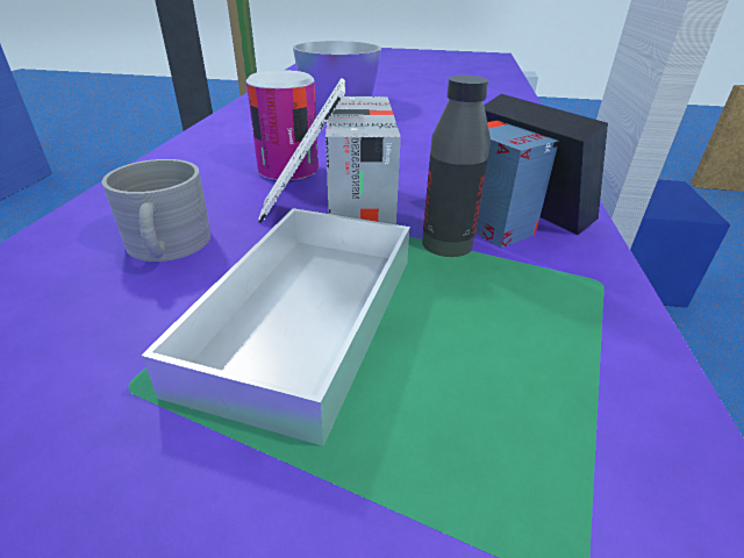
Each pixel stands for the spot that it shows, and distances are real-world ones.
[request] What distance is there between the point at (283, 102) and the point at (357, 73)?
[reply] roughly 11.1 in
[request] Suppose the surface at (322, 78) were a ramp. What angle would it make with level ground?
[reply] roughly 79°
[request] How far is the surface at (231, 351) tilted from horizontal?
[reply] roughly 0°
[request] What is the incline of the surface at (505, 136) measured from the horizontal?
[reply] roughly 0°
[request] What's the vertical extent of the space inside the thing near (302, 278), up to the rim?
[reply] roughly 1.3 in
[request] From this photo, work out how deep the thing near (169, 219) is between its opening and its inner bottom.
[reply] roughly 2.4 in
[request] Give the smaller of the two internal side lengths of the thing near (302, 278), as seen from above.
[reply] roughly 3.9 in
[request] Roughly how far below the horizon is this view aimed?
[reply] roughly 35°
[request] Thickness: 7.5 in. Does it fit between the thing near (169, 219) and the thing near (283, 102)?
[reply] no
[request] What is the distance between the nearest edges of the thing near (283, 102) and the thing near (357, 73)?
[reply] roughly 7.4 in
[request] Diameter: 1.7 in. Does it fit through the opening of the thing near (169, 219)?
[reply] yes
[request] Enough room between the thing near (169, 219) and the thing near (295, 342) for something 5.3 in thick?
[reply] no
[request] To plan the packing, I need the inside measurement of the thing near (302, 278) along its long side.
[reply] roughly 7.3 in
